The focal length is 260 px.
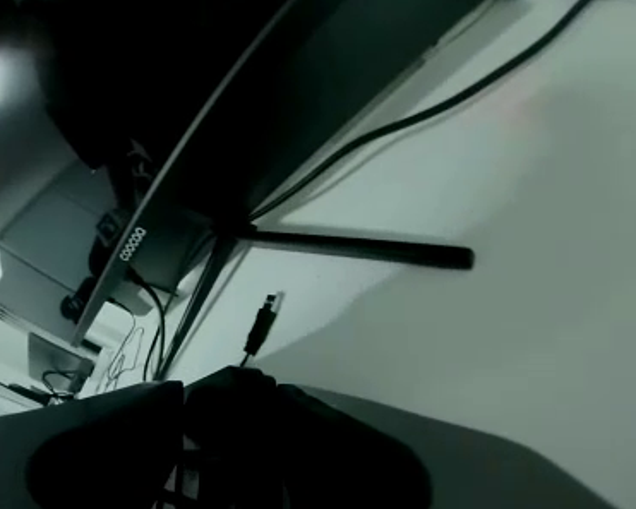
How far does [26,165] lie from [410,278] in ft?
0.82

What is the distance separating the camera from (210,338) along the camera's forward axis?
0.741 feet

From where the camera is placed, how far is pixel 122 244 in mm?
154

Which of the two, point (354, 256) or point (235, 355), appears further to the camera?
point (235, 355)

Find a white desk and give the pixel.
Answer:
(568, 328)

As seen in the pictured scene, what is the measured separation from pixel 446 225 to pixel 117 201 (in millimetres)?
193

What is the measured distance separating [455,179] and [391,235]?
4.7cm

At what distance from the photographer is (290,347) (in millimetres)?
157

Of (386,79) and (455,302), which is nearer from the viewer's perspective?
(455,302)

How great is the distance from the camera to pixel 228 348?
0.644 ft

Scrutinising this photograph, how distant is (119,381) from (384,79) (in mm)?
600

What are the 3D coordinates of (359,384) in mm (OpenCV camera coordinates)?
(21, 59, 118)

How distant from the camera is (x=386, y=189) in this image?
178 mm

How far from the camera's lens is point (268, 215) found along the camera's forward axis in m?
0.28

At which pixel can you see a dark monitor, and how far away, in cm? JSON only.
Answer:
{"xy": [107, 53], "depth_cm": 7.9}

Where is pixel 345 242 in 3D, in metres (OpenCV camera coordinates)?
(0.016, -0.007, 0.154)

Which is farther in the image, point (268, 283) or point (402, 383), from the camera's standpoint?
point (268, 283)

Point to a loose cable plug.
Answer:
(261,328)

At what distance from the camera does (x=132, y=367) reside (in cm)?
34.9

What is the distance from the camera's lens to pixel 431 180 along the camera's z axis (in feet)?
0.51
